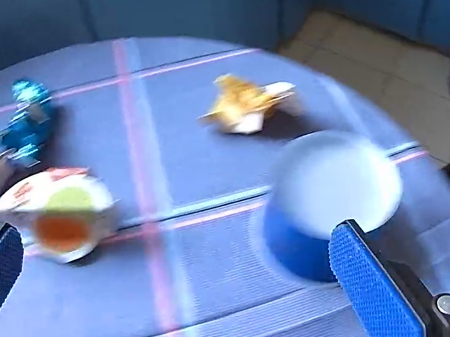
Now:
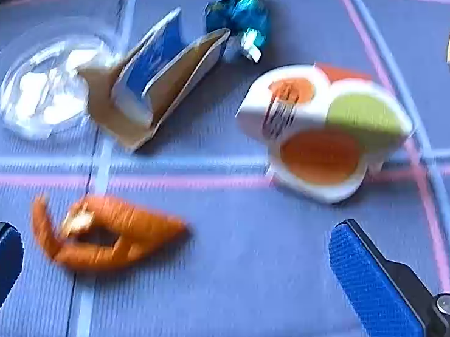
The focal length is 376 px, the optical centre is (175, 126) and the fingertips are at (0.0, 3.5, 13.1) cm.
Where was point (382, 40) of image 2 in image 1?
[149, 118]
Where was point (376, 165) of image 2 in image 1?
[106, 230]
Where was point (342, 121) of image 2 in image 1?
[55, 208]
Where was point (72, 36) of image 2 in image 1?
out of view
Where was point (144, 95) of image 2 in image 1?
out of view
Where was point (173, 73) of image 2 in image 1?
out of view
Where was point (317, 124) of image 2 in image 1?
[43, 212]
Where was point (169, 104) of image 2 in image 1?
out of view
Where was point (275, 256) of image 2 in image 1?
[32, 302]
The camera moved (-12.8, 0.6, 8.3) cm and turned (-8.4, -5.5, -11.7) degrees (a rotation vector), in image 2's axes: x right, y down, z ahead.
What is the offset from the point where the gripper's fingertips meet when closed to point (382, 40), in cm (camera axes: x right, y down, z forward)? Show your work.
In image 1: (149, 118)
Lens distortion: too large to triangulate
Estimated depth: about 22.4 cm
Right of the camera: about 14.1 cm
Down from the camera: about -5.8 cm
From the fingertips = (right, down, depth) - fingertips = (14.1, -5.8, 22.4) - (0.0, 3.5, 13.1) = (14.1, -9.3, 9.3) cm
If I closed now, would that point be between the fingertips? no
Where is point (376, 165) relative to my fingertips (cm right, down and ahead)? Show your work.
In image 1: (106, 230)
Lens distortion: too large to triangulate
Estimated depth: about 16.2 cm
Right of the camera: about 9.7 cm
Down from the camera: about 1.9 cm
From the fingertips = (right, down, depth) - fingertips = (9.7, 1.9, 16.2) - (0.0, 3.5, 13.1) = (9.7, -1.6, 3.1) cm
If I closed now, would that point be between the fingertips? no
